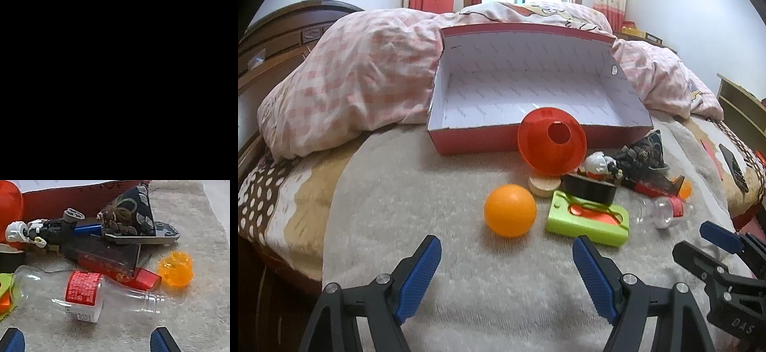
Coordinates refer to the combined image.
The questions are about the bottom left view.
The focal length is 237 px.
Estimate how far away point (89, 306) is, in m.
0.137
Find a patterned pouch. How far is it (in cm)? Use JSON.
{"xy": [132, 216], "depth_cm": 18.4}
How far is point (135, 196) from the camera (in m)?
0.184
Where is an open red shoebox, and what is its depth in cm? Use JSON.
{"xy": [46, 200], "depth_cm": 23.1}
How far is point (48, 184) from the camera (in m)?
0.290
